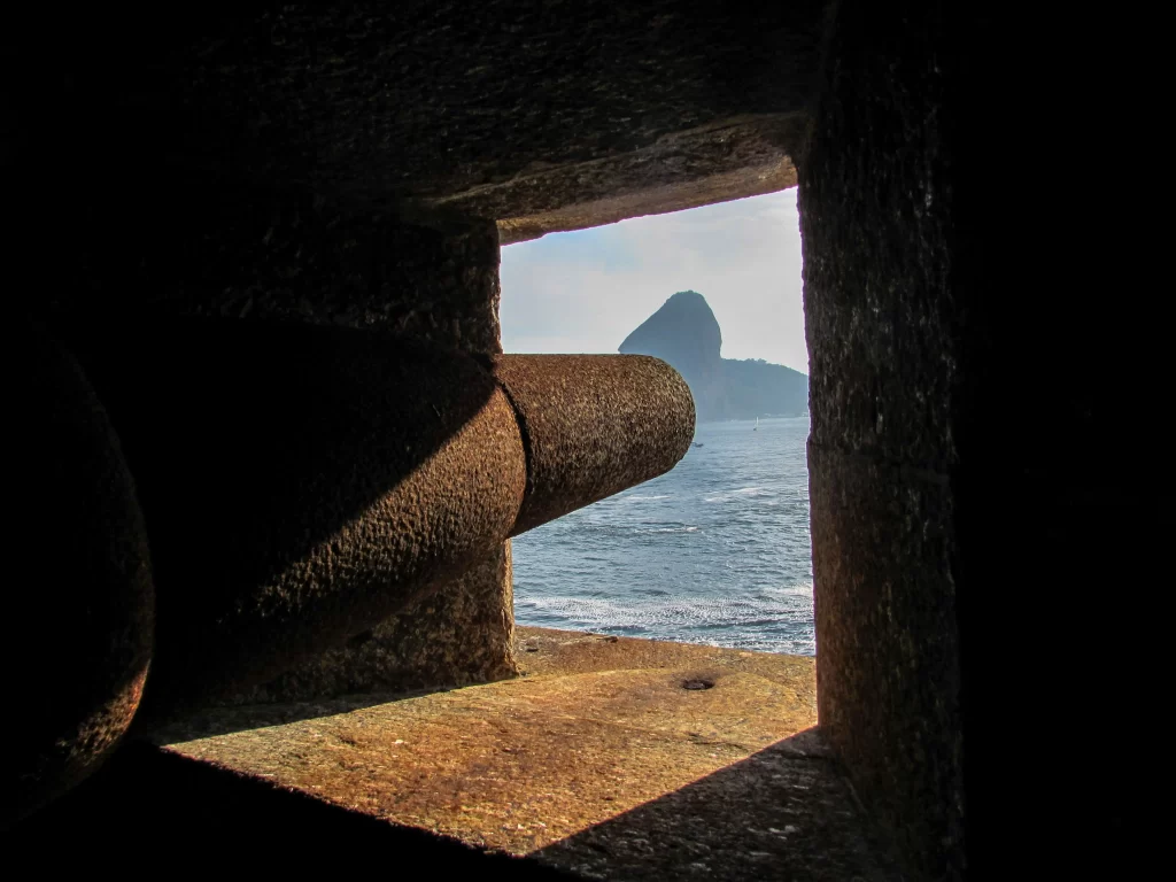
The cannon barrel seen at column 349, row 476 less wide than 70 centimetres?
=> yes
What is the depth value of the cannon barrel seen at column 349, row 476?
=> About 76.0 inches.
